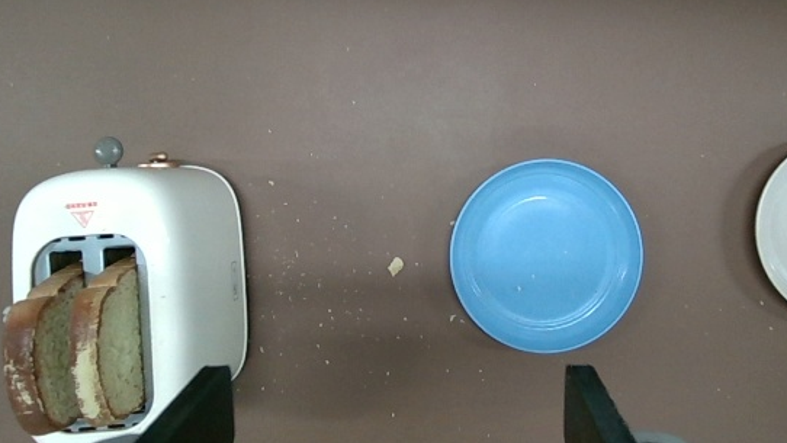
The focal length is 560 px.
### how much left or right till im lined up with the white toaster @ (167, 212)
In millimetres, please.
left: 202 mm

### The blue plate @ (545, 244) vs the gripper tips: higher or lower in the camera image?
higher

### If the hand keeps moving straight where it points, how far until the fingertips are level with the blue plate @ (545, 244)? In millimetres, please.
423 mm

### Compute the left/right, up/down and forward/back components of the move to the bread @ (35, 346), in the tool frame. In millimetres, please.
left: 258 mm, down: 77 mm, forward: 202 mm

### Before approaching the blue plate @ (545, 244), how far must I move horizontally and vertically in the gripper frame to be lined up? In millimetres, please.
right: 124 mm, down: 59 mm

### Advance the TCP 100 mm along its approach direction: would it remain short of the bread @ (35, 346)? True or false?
true

